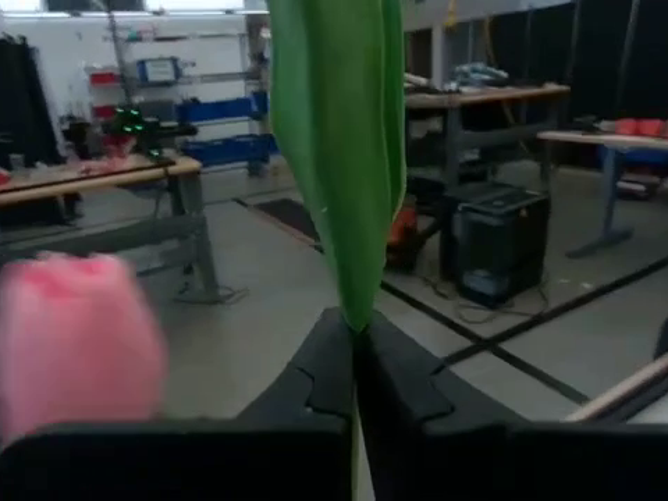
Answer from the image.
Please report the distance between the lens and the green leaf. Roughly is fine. 9 cm
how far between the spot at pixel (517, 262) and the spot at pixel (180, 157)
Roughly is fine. 201 cm
